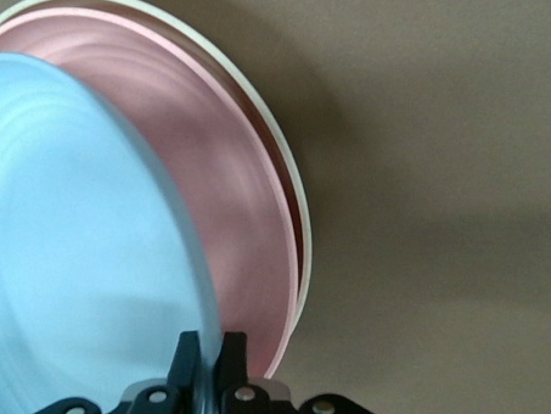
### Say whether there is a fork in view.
No, there is no fork in view.

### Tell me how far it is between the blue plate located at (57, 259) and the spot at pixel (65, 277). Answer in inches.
0.3 inches

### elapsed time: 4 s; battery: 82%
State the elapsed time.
4 s

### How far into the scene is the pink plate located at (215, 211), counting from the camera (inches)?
7.4 inches

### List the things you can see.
Blue, pink and off-white plates, and black gripper fingers

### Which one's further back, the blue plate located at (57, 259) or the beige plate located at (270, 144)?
the blue plate

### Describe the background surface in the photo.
The background is a plain, beige-brown surface with soft shadows on it.

